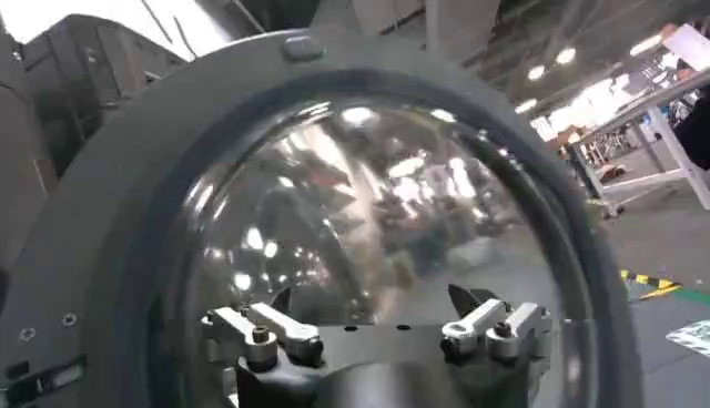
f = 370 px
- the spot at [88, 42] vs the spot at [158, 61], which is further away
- the spot at [158, 61]
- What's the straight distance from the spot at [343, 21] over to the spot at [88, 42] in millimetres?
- 4675 mm
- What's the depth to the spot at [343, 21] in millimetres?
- 4607 mm
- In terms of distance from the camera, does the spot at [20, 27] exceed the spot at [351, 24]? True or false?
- false
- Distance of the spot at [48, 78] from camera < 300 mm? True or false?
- false
